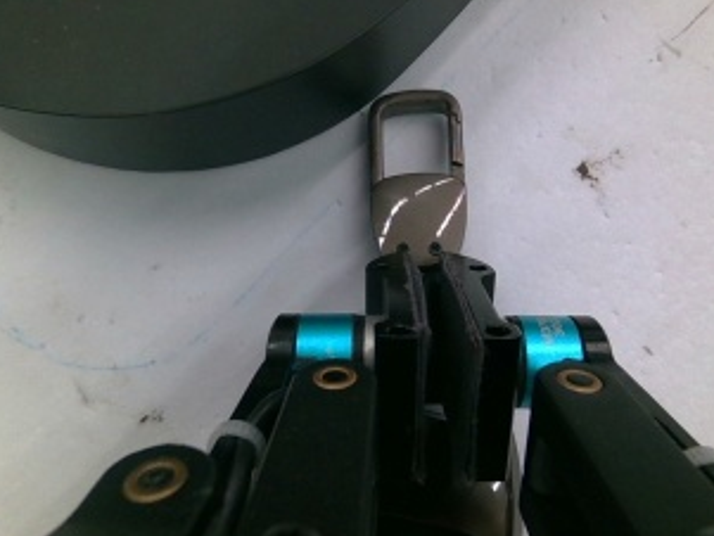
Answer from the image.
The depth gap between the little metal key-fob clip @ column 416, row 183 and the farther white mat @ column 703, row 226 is 2 centimetres.
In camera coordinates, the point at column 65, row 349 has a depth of 11 centimetres.
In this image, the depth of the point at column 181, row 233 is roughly 12 centimetres.
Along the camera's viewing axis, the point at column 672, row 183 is 12 centimetres out.
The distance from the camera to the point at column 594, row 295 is 12 centimetres.
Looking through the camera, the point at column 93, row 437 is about 11 centimetres away.
